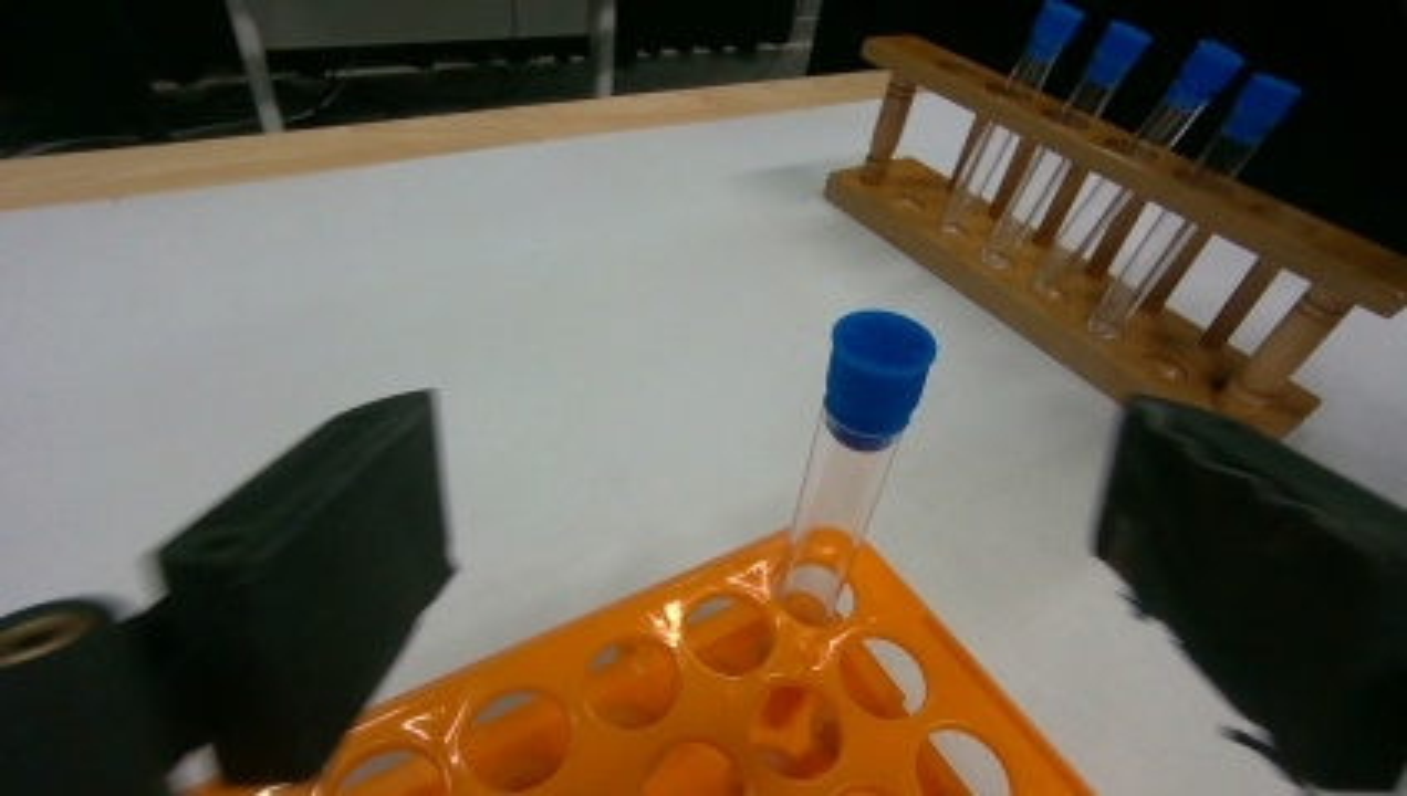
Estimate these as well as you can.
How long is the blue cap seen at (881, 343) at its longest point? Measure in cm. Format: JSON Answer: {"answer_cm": 2.2}
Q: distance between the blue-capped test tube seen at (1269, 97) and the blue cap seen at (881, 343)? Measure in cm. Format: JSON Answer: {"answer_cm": 23.4}
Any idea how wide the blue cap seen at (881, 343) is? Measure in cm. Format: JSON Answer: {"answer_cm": 1.5}
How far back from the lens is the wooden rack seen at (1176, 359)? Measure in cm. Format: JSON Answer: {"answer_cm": 30.7}
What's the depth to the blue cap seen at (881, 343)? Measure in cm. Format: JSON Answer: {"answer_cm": 11.5}
